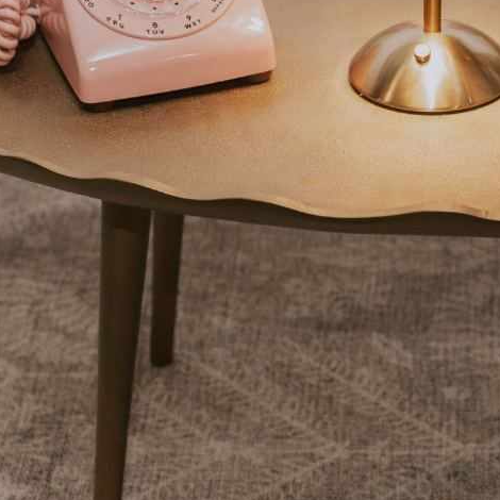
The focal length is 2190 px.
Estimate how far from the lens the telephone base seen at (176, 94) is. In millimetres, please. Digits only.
1438
